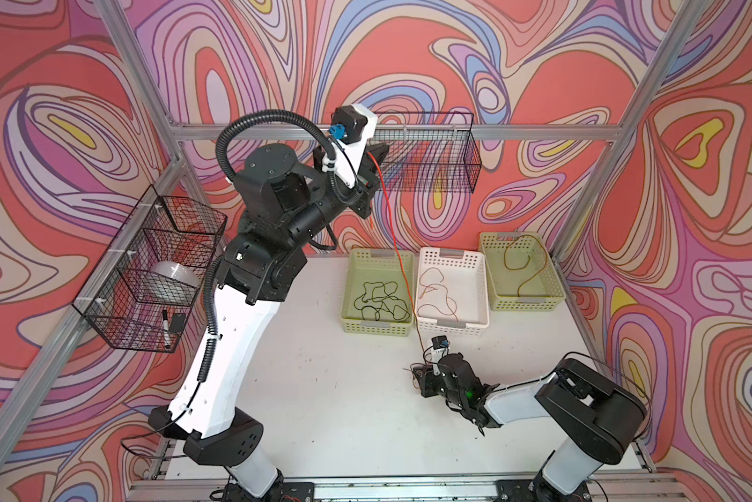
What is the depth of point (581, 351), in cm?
100.4
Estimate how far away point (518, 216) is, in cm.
118.0
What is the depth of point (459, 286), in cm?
114.8
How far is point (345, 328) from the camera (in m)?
1.011
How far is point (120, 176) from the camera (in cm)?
75.4
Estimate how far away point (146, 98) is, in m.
0.826
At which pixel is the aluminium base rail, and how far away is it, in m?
(456, 501), 0.758 m
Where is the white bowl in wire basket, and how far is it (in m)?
(180, 275), 0.745 m
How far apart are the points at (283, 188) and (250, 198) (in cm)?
3.6
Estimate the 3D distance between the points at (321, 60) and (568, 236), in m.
0.959
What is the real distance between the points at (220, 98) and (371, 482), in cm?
100.3
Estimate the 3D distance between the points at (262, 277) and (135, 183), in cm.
64.2
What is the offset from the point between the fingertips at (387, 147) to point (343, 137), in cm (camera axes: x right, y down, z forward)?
-5.2, 3.8, -12.0
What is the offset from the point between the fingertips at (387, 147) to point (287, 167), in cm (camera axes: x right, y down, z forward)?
-10.8, 8.2, -14.9
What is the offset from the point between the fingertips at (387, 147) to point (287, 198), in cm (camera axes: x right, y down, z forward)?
-11.4, 10.9, -12.8
